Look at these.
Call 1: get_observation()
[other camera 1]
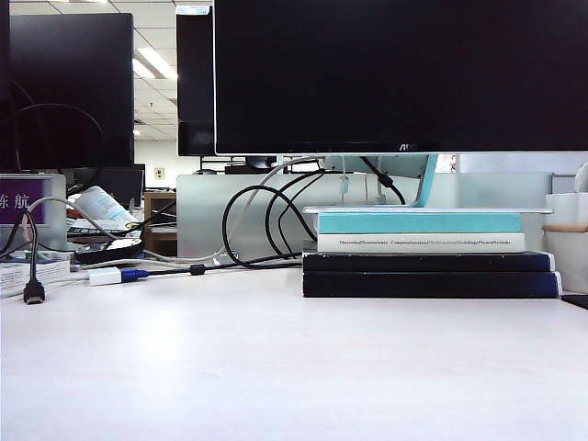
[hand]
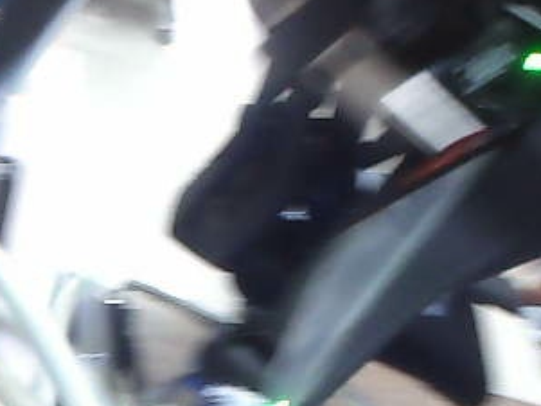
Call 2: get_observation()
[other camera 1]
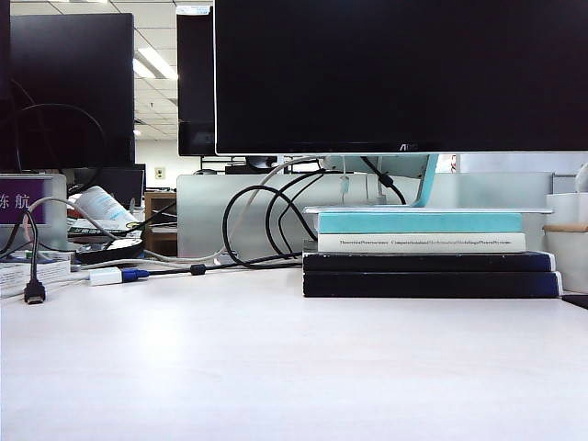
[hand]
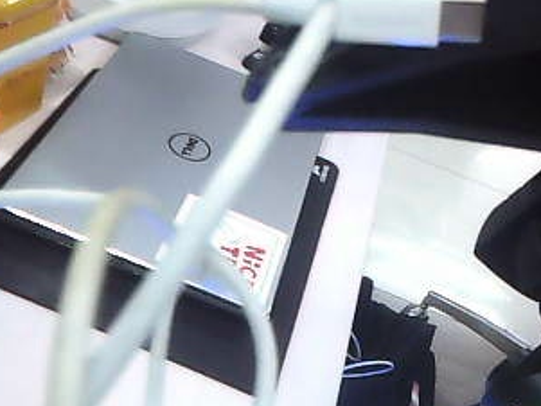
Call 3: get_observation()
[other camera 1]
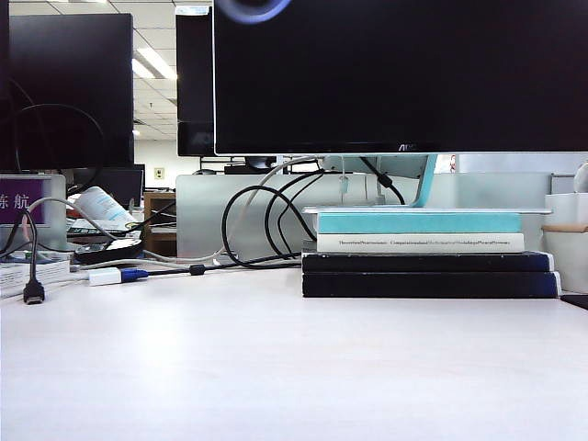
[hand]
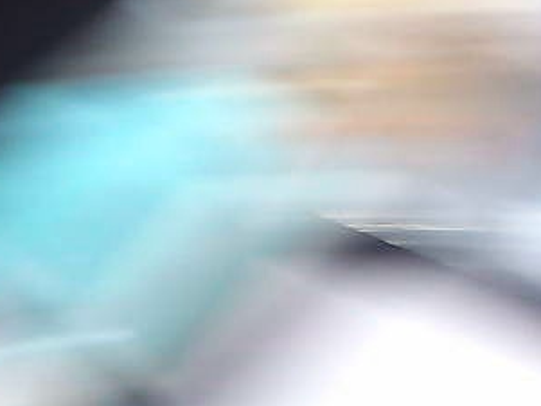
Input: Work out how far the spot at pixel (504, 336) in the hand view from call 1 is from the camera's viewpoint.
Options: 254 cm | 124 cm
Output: 254 cm
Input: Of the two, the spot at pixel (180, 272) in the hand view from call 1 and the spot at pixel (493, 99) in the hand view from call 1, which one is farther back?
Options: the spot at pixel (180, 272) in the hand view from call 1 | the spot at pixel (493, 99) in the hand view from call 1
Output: the spot at pixel (180, 272) in the hand view from call 1
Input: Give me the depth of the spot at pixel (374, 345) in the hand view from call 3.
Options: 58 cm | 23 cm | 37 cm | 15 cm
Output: 58 cm
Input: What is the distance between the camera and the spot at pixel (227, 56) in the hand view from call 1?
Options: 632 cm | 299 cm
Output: 299 cm
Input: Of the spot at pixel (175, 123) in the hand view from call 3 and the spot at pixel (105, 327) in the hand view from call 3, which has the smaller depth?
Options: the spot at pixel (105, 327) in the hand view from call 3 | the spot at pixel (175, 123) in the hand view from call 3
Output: the spot at pixel (105, 327) in the hand view from call 3
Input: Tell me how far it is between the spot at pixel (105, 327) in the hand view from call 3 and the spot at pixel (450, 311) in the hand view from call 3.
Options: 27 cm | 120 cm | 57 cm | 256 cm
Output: 27 cm
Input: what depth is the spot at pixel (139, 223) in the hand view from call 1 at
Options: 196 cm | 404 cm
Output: 196 cm
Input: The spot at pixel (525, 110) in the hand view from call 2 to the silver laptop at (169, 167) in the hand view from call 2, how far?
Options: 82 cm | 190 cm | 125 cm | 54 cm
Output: 54 cm
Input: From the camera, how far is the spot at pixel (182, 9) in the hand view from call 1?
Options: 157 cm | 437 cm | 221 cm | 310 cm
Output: 310 cm
